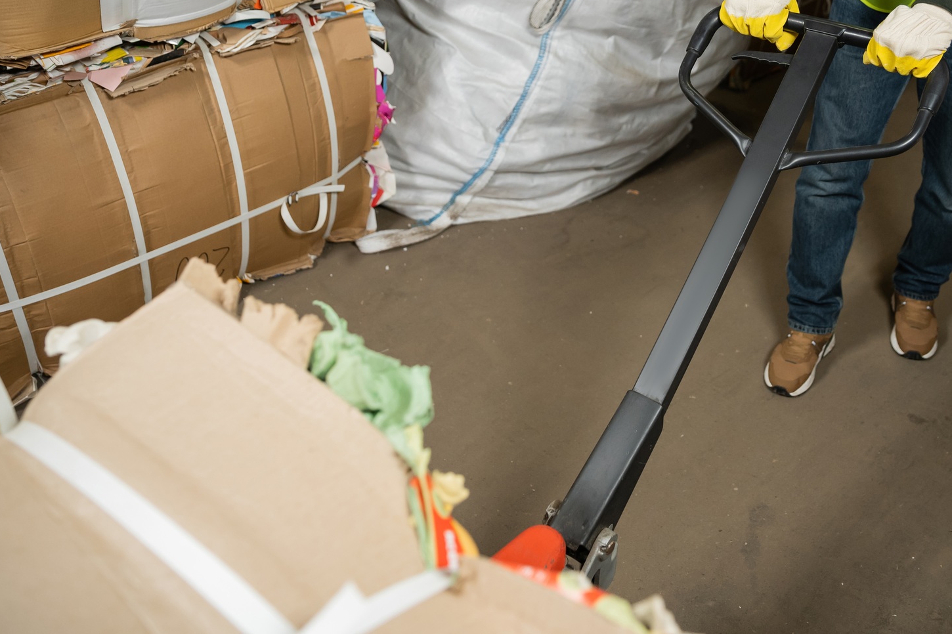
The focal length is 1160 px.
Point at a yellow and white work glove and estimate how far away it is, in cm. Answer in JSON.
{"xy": [912, 39], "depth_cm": 161.4}
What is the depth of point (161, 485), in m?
1.024
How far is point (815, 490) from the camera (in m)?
2.090
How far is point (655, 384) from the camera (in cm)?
152.8
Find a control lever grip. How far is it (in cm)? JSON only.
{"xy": [824, 155], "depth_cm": 162.2}
